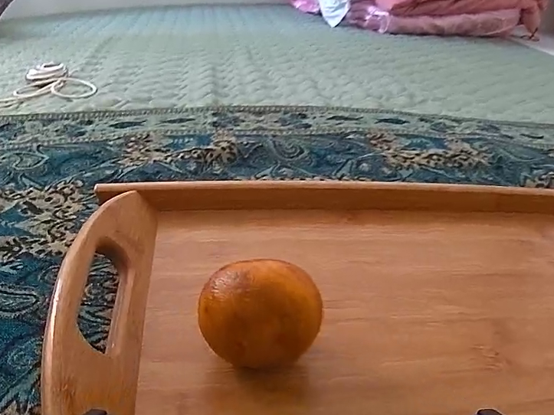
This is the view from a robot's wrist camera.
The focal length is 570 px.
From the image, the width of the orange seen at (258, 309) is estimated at 5.0 centimetres.
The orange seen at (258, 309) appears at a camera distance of 21.9 centimetres.
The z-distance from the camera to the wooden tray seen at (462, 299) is 30.6 centimetres.
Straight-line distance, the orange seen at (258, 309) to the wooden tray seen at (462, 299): 13.7 centimetres.
